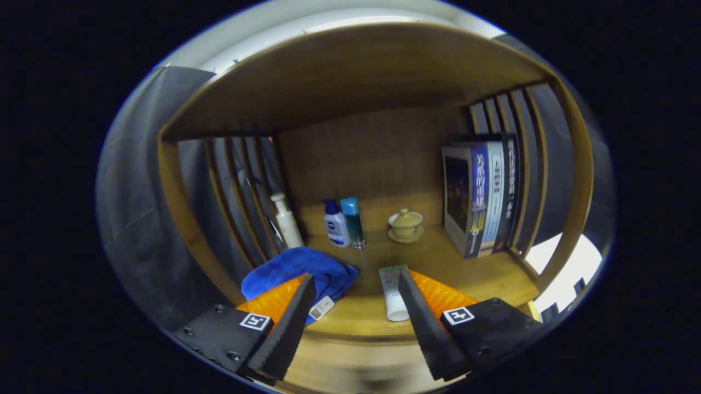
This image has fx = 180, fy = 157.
Range to the white tube at pixel (392, 295)? Use centimeters. Digits only.
=> 23.0
What is the depth value of point (351, 161)? Use centimeters. Digits only.
=> 46.3
The countertop at pixel (438, 262) or point (414, 142), farther from camera?
=> point (414, 142)
Distance, point (482, 278) to the countertop at pixel (438, 262)? Use centimeters. Digits only.
=> 10.7
